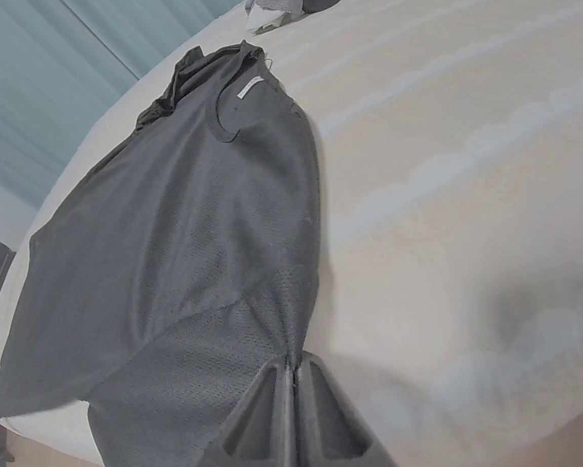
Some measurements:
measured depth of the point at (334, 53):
21.4 cm
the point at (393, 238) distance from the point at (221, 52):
38.4 cm
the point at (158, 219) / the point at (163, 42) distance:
160.2 cm
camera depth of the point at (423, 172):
11.0 cm
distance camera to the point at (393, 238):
10.3 cm
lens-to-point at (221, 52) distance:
33.3 cm
